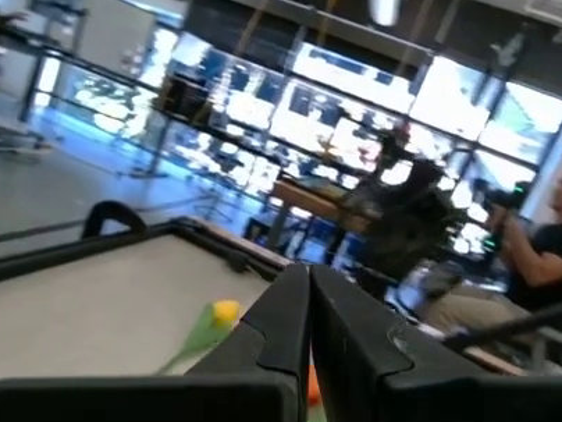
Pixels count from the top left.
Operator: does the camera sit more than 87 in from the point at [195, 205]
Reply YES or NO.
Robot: YES
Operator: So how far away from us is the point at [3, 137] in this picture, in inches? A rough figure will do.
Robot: 144 in
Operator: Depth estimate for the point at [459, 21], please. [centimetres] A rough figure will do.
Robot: 429 cm
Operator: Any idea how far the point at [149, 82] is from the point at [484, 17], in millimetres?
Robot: 3403 mm
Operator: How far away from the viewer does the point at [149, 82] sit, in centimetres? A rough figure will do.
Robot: 481 cm
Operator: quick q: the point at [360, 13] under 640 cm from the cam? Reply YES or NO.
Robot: YES
